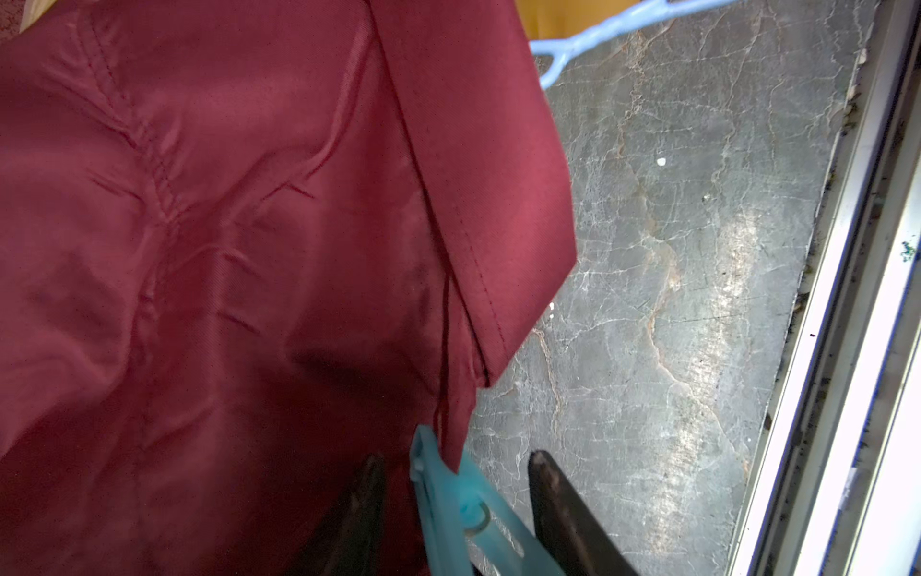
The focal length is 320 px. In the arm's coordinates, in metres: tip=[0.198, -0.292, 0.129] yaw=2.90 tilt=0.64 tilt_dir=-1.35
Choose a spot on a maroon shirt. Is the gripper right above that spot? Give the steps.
Maroon shirt: pixel (241, 214)
Where the gripper would land: (457, 468)
Offset right in the image ≈ -0.072 m
Offset up in the image ≈ 0.075 m
Image right, in the arm's axes = (cos(yaw), sin(yaw)) = (cos(2.90), sin(2.90)) = (-0.971, 0.239)
Image up, in the arm's axes = (-sin(yaw), cos(yaw)) = (-0.239, -0.971)
Move = offset right × image right + offset up × image up = -0.072 × (-0.971, 0.239) + 0.075 × (-0.239, -0.971) = (0.052, -0.090) m
New position = tip + move = (0.198, -0.292) + (0.052, -0.090) = (0.250, -0.382) m
Length of the move = √(0.052² + (-0.090)²) = 0.104 m
Lined up (within 0.02 m)? 0.104 ≥ 0.02, so no
